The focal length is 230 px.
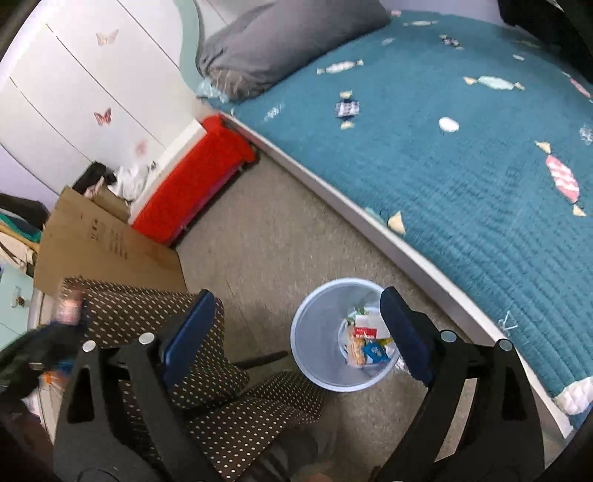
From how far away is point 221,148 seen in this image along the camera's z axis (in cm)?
110.7

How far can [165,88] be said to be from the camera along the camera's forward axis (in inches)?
39.40

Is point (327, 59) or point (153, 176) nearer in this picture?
point (327, 59)

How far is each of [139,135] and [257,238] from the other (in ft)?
3.316

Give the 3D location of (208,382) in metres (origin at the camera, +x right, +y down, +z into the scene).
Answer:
(-0.128, 0.220, 0.254)

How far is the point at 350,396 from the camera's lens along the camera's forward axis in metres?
0.560

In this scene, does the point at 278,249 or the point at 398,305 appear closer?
the point at 398,305

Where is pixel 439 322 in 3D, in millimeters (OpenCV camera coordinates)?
(415, 277, 537)

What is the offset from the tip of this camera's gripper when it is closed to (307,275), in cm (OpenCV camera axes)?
(3.4, 13.6, 69.8)

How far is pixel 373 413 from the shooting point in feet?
1.642

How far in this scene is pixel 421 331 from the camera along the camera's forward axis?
0.078 m

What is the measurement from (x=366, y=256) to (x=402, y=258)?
40.3 cm

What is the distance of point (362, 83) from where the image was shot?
51.7cm

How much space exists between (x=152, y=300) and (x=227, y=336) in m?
0.675

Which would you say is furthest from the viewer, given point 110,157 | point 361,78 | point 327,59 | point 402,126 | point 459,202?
point 110,157

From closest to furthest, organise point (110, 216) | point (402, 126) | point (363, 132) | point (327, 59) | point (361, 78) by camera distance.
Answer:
1. point (402, 126)
2. point (363, 132)
3. point (361, 78)
4. point (327, 59)
5. point (110, 216)

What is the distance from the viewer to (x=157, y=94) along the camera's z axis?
3.269 feet

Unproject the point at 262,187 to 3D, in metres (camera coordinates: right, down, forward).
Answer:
(-0.187, -0.212, 1.167)

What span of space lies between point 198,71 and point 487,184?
145.4 centimetres

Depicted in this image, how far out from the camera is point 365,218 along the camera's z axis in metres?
0.370

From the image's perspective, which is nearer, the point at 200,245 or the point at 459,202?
the point at 459,202

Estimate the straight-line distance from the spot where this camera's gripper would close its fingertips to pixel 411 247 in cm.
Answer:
24.1

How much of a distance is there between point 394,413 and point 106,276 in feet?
3.763

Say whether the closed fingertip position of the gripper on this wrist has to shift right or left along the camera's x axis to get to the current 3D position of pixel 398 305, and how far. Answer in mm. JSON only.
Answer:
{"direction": "right", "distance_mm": 47}

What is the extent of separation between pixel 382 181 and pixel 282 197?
747mm

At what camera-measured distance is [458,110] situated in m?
0.332

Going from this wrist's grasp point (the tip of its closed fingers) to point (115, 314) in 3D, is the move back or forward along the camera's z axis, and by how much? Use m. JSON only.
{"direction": "forward", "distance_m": 0.081}
